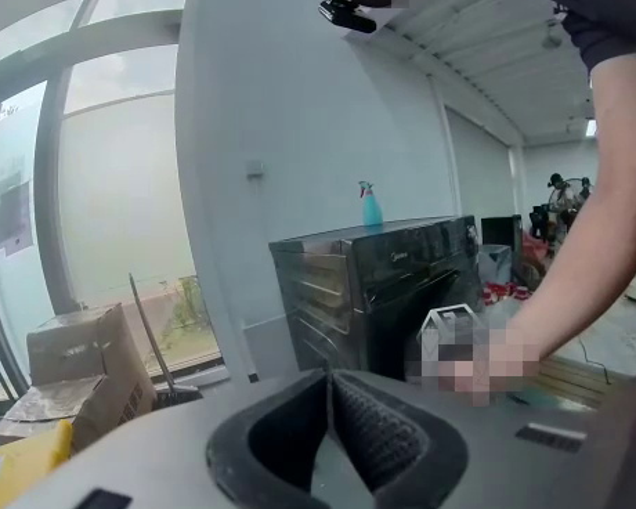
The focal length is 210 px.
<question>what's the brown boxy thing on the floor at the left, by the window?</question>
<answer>It's a cardboard box.</answer>
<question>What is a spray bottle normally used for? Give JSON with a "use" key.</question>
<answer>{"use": "spraying liquid such as cleaner or water"}</answer>
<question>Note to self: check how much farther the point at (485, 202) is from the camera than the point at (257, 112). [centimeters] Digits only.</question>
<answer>170.2</answer>
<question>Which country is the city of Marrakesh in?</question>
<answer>Morocco</answer>
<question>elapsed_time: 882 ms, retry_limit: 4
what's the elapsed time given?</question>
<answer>The elapsed time is 882 ms.</answer>
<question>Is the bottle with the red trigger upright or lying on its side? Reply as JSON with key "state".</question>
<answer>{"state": "upright"}</answer>
